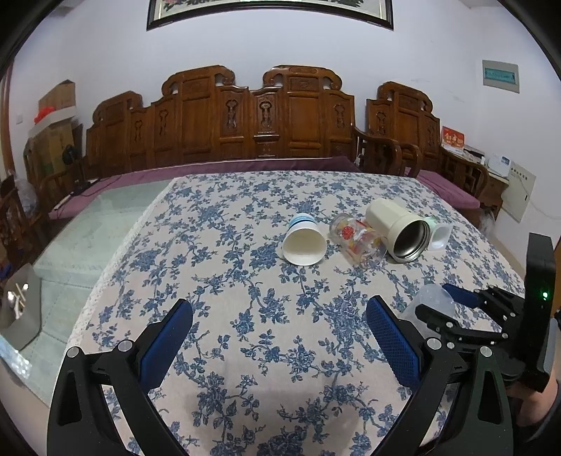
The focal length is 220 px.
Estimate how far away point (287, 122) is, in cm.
124.1
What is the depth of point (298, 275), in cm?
33.9
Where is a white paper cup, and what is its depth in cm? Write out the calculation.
Location: (304, 246)
Edges: (286, 234), (326, 247)
Apparent size = √((326 - 286)² + (247 - 234)²) = 42 px
Real size ≈ 6.8 cm
Distance from the camera = focal length · real size / apparent size = 220 · 6.8 / 42 = 35.6 cm
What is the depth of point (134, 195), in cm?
61.7
